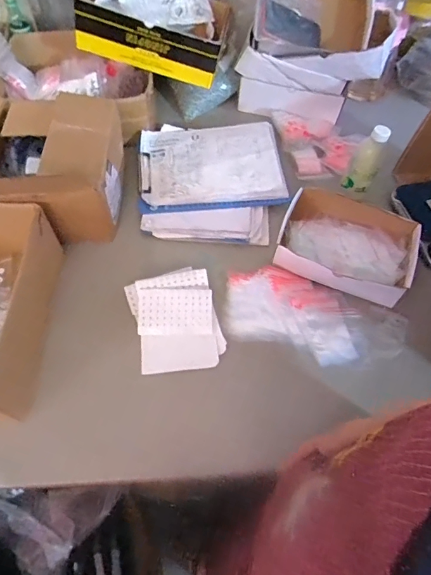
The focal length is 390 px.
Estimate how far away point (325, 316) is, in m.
0.67
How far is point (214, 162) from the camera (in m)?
0.82
